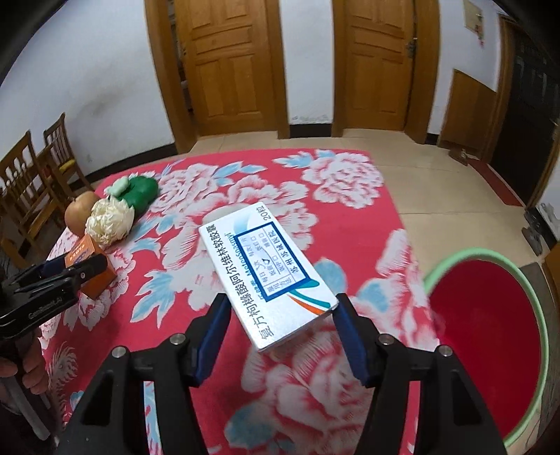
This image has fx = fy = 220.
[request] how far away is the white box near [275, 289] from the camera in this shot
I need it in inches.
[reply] Maybe 4.4 inches.
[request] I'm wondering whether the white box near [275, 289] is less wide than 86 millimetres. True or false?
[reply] true
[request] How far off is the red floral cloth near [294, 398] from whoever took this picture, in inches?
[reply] Estimated at 4.4 inches.
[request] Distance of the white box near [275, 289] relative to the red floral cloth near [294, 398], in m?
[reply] Roughly 0.076 metres.
